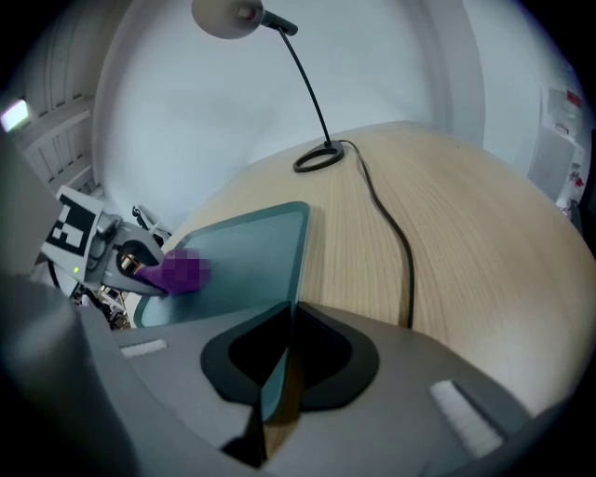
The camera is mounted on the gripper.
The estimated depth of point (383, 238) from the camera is 0.122 m.
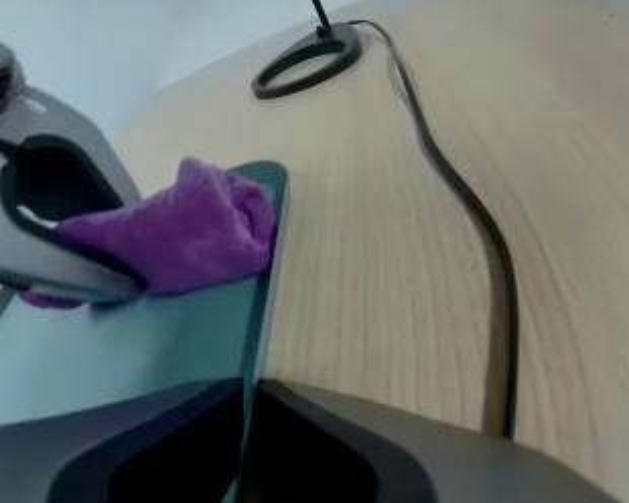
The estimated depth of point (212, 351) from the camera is 0.135 m.
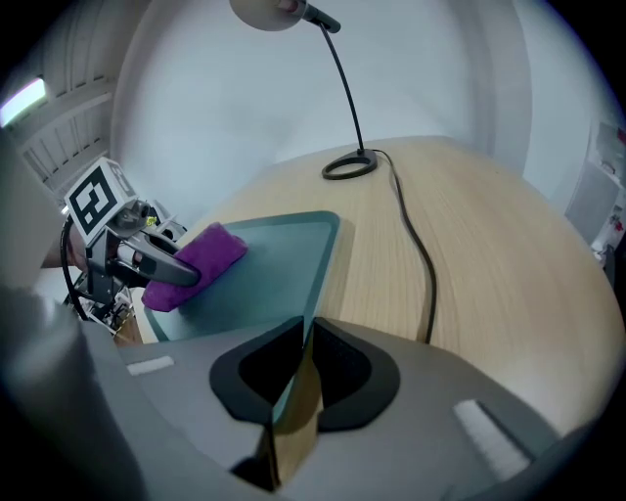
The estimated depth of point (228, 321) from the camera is 0.137 m.
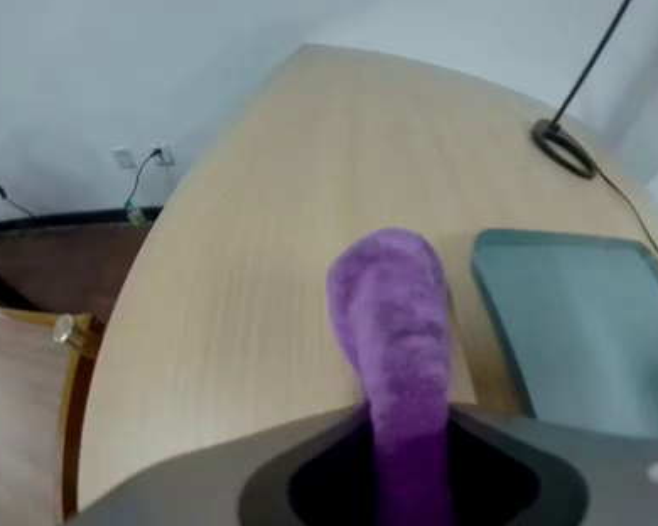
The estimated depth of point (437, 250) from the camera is 0.173 m.
